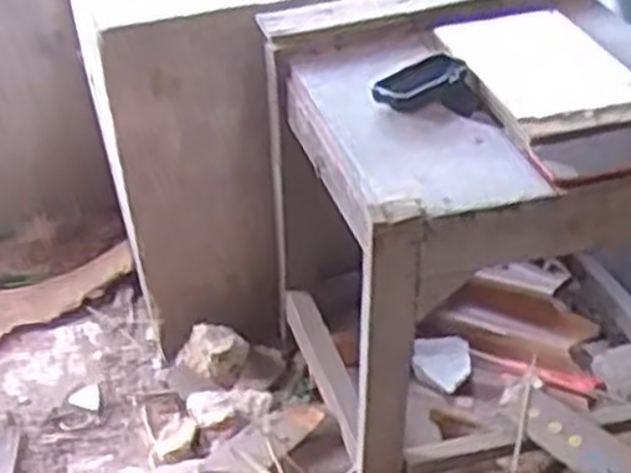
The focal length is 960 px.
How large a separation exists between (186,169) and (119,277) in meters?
0.24

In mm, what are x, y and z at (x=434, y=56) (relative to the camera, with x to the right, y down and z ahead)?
(130, -197, 1067)

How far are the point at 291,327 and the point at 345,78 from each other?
1.398ft

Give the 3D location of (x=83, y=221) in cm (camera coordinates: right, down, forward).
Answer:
(-38.6, -2.4, 160.1)

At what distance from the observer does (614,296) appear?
1378 millimetres

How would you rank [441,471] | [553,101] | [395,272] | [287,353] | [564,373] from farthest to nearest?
[287,353] → [564,373] → [441,471] → [553,101] → [395,272]

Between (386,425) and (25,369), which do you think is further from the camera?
(25,369)

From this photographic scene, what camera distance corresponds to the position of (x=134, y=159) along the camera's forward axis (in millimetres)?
1371

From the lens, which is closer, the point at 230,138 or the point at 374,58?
the point at 374,58

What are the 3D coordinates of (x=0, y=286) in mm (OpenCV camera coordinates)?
(-525, 83, 1597)

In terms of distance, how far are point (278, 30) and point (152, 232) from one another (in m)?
0.41

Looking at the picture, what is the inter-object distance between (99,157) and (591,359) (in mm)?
798

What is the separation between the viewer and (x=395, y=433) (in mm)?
1118

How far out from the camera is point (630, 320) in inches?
53.55

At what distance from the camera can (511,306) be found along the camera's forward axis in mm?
1375

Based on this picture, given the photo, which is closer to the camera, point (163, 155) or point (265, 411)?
point (265, 411)

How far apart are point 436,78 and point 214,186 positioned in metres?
0.44

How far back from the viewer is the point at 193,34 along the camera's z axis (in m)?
1.18

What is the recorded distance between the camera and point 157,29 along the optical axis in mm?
1174

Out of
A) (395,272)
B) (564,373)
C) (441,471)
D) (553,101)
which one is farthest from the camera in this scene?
(564,373)

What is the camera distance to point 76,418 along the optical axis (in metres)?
1.27

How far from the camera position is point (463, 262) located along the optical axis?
3.081 ft

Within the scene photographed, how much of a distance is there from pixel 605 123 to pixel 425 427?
0.47m
